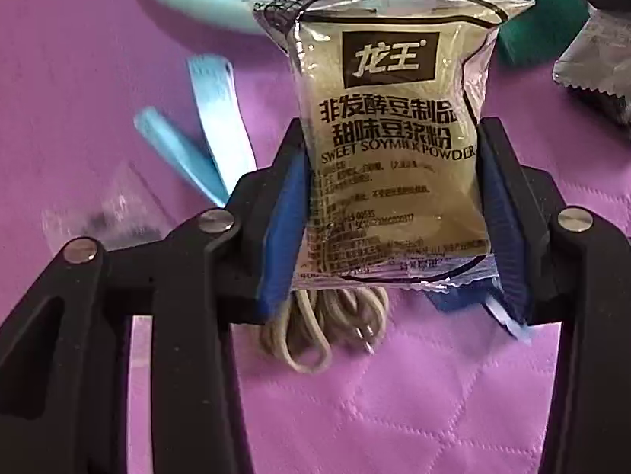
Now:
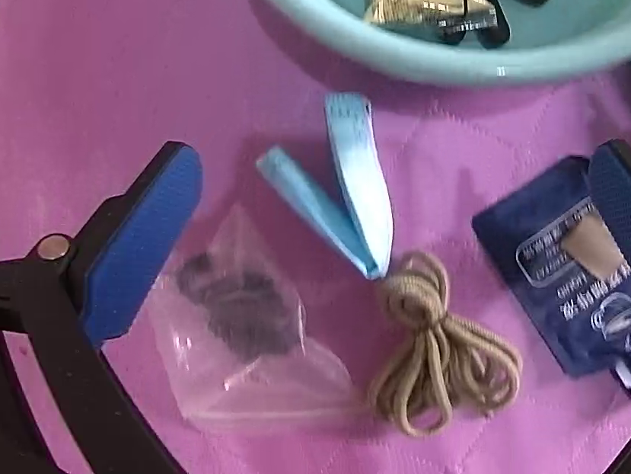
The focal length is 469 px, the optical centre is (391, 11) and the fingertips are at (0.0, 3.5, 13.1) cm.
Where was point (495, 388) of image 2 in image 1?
[368, 322]
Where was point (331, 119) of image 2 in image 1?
[193, 78]
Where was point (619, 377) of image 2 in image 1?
[492, 312]
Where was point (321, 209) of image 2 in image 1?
[188, 159]
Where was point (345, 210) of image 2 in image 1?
[209, 158]
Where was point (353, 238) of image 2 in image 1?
[215, 181]
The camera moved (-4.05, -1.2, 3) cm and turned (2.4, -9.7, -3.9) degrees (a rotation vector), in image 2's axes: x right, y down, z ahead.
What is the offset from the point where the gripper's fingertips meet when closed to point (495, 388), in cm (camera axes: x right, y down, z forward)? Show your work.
In image 1: (368, 322)
Lens distortion: too large to triangulate
Estimated depth ≈ 16.7 cm
Right of the camera ≈ 5.0 cm
Down from the camera ≈ 18.1 cm
Offset = (right, down, depth) - fingertips = (5.0, 18.1, 16.7) - (0.0, 3.5, 13.1) = (5.0, 14.6, 3.6) cm
Between the fingers? no
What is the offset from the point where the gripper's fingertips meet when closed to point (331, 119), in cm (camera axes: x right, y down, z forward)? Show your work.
In image 1: (193, 78)
Lens distortion: too large to triangulate
Estimated depth ≈ 22.9 cm
Right of the camera = (x - centre x) × depth / focal length = (331 - 391) × 22.9 / 469 = -2.9 cm
Down from the camera = (y - centre y) × depth / focal length = (119 - 11) × 22.9 / 469 = 5.3 cm
Offset = (right, down, depth) - fingertips = (-2.9, 5.3, 22.9) - (0.0, 3.5, 13.1) = (-2.9, 1.8, 9.8) cm
Between the fingers? no
